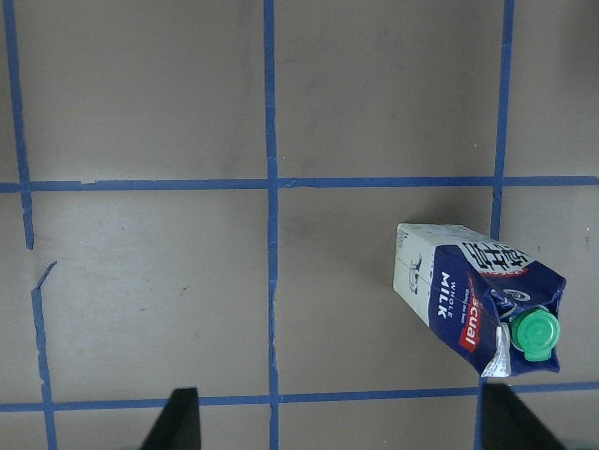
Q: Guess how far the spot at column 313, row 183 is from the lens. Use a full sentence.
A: The distance between the lens and the spot at column 313, row 183 is 47.9 cm.
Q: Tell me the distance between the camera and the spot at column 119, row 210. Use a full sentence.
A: The spot at column 119, row 210 lies at roughly 47.3 cm from the camera.
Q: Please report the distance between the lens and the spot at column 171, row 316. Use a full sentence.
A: The spot at column 171, row 316 is at a depth of 49.6 cm.
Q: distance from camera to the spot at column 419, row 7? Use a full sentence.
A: Judging by eye, the spot at column 419, row 7 is 45.3 cm from the camera.
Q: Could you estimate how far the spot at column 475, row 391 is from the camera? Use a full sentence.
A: The z-distance from the camera to the spot at column 475, row 391 is 53.0 cm.
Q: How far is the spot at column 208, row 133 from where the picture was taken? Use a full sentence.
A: The spot at column 208, row 133 has a depth from the camera of 46.4 cm.
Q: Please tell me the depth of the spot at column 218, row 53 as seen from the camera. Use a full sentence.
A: The range from the camera to the spot at column 218, row 53 is 45.1 cm.
